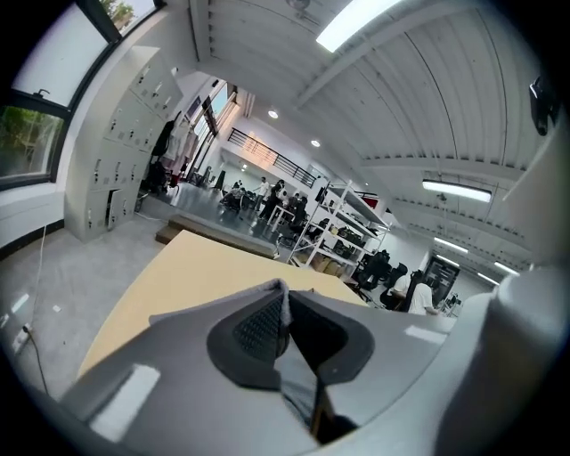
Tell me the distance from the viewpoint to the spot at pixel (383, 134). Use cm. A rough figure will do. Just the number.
169
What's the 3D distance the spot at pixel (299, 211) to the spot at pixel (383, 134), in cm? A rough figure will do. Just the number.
229
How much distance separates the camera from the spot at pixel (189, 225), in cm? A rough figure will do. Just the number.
177
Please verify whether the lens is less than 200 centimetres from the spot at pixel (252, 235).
no
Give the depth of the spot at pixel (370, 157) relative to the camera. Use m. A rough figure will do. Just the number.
2.45
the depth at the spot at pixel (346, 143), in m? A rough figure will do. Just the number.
2.54
